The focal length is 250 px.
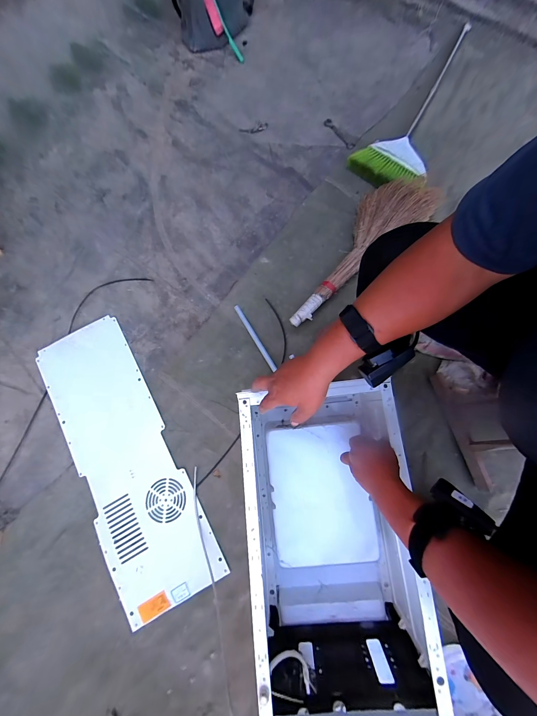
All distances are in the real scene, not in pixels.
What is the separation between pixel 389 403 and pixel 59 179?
4.680 feet

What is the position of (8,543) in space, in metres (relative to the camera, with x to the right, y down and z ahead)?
(-0.737, 0.526, 0.720)

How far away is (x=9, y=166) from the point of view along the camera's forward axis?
1018 millimetres

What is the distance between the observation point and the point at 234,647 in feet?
2.143

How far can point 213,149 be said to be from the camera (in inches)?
37.68

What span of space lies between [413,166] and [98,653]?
1659 millimetres

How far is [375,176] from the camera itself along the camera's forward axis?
2.741 feet

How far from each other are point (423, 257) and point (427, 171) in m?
0.798

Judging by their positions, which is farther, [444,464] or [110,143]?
[110,143]

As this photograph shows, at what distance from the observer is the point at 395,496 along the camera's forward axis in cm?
36.3

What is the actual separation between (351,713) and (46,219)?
1571 millimetres

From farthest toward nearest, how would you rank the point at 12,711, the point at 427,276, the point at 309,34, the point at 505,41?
the point at 309,34 → the point at 505,41 → the point at 12,711 → the point at 427,276

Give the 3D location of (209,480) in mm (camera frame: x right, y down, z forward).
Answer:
(-171, 356, 740)

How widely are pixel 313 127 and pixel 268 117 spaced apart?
0.185 meters

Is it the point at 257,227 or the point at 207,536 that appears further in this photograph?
the point at 257,227

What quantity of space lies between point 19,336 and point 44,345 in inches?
3.99

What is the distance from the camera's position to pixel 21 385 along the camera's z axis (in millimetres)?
836

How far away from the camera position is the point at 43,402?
32.31 inches

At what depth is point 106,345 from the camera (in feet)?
2.754

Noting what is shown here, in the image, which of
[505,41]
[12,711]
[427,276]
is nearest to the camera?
[427,276]

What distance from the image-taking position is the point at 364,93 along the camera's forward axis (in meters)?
0.901

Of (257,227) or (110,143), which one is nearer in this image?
(257,227)

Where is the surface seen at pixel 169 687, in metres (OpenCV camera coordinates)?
(-0.253, 0.846, 0.652)
